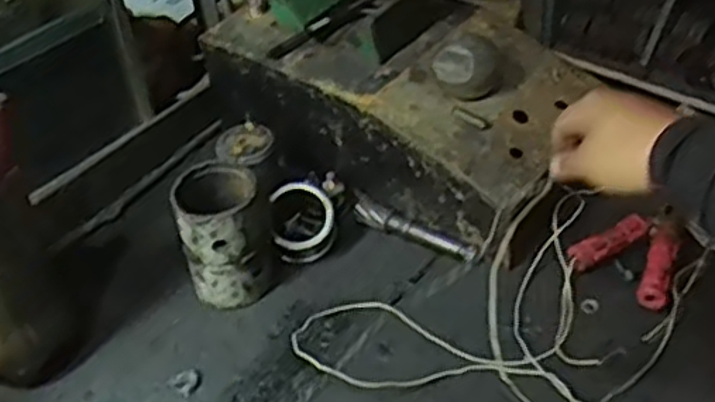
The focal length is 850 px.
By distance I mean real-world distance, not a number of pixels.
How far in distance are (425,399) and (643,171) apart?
23.9cm

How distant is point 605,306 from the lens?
689 millimetres

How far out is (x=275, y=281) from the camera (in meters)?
0.73

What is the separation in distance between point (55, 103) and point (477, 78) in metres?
0.41

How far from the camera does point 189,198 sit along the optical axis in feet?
2.34

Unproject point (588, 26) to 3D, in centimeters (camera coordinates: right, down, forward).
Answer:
(46.5, -35.2, 171.4)

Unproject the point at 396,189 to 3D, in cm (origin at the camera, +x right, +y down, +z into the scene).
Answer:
(3.5, -1.0, 75.7)

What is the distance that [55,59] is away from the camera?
80.0 centimetres

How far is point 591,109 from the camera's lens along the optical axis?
0.56m

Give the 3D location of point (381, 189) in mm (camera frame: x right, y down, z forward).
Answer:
(22, -10, 772)

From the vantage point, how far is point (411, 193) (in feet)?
2.46

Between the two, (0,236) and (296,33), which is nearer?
(0,236)

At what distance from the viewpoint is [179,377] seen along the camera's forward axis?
65.7 centimetres

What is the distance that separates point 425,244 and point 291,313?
0.13 m

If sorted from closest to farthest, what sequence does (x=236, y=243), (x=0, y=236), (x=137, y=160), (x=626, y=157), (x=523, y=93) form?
(x=626, y=157)
(x=0, y=236)
(x=236, y=243)
(x=523, y=93)
(x=137, y=160)

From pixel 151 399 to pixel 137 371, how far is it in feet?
0.10

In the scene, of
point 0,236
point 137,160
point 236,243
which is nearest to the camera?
point 0,236

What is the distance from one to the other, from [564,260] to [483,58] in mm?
181

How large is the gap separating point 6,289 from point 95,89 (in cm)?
28.5

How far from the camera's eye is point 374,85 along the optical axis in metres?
0.74

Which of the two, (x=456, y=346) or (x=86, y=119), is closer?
(x=456, y=346)

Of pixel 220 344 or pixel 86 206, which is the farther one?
pixel 86 206

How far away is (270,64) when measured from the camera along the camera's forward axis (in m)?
0.77
